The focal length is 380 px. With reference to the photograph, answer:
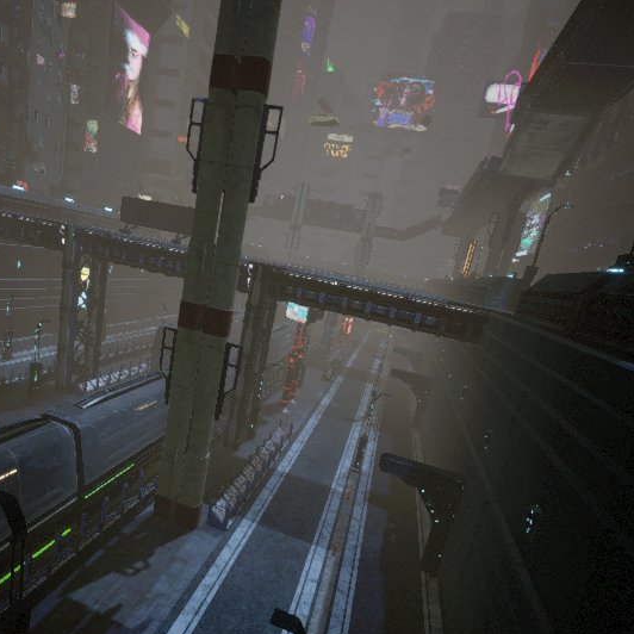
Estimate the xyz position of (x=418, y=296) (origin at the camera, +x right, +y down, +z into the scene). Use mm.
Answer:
(5143, -996, 20045)

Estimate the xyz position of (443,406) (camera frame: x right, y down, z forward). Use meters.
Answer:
(8.55, 6.20, 26.22)

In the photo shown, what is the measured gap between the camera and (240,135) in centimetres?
1422

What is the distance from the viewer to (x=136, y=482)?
61.6 ft

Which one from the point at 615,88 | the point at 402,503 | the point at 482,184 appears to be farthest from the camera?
the point at 482,184

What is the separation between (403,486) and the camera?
2424cm

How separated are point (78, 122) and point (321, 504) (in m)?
61.2

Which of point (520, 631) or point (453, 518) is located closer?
point (520, 631)

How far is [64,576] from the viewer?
12556mm

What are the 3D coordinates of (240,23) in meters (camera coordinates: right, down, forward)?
(-2.77, -10.31, 14.04)

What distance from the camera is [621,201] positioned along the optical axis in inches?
1440

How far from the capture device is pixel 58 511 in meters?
13.4

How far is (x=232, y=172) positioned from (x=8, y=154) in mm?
44306

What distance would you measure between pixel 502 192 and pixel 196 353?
3736cm

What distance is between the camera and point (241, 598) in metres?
13.6

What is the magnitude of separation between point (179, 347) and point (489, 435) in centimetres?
1306

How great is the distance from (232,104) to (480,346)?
16.1 metres

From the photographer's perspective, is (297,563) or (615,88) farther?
(615,88)

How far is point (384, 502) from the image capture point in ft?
72.3

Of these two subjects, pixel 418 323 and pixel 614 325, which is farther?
pixel 418 323

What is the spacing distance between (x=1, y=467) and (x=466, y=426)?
2033cm

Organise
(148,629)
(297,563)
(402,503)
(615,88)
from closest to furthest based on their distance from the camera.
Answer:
1. (148,629)
2. (297,563)
3. (402,503)
4. (615,88)

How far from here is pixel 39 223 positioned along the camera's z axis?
25.3m
